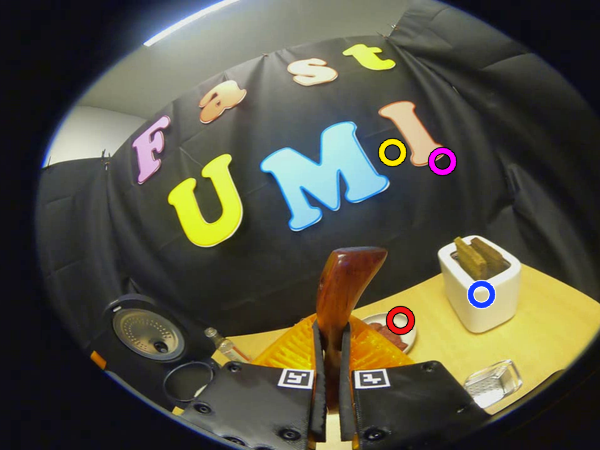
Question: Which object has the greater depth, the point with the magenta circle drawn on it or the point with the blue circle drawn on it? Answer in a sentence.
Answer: Looking at the point with the magenta circle drawn on it and the point with the blue circle drawn on it, the one further back is the point with the magenta circle drawn on it.

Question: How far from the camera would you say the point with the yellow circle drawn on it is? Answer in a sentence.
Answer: The distance between the lens and the point with the yellow circle drawn on it is 610 millimeters.

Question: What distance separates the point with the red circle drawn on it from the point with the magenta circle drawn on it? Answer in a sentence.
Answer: The straight-line distance between the point with the red circle drawn on it and the point with the magenta circle drawn on it is 655 millimeters.

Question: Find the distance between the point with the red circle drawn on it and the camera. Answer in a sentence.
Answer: Along the camera's viewing axis, the point with the red circle drawn on it is 421 millimeters out.

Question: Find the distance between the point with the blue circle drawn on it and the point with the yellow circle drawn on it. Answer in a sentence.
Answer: A straight line from the point with the blue circle drawn on it to the point with the yellow circle drawn on it would be 590 millimeters long.

